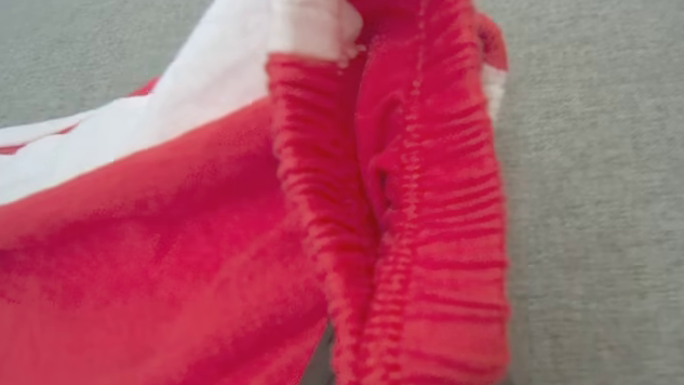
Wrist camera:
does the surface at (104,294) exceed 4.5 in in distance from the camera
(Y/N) Y
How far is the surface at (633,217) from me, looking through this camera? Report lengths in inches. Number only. 4.9
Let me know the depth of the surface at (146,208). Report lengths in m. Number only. 0.147
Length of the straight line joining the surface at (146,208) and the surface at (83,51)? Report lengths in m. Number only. 0.143
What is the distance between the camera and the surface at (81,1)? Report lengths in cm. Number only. 29.7
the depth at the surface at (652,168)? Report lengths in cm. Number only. 13.2
